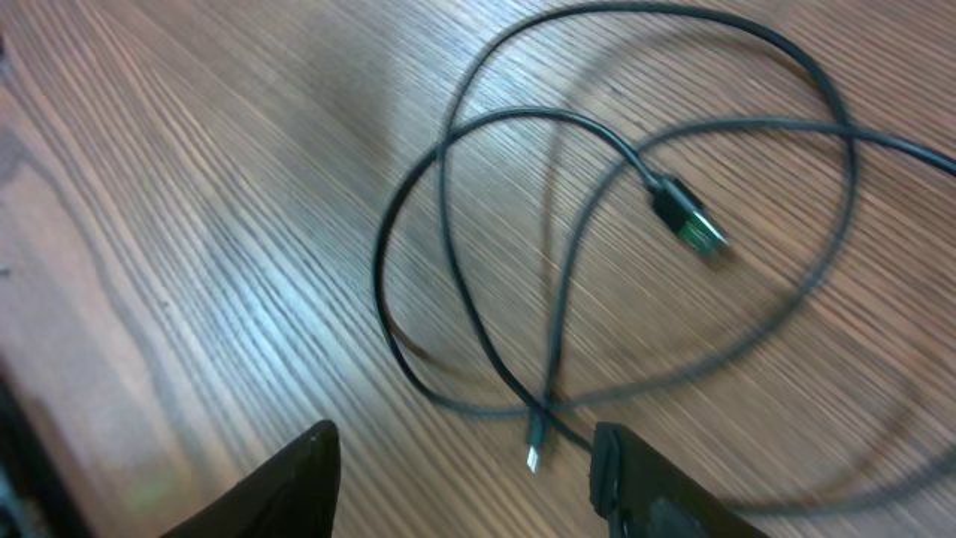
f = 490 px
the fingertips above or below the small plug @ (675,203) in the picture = below
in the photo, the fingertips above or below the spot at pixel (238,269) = below
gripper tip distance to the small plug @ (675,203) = 12.3 cm
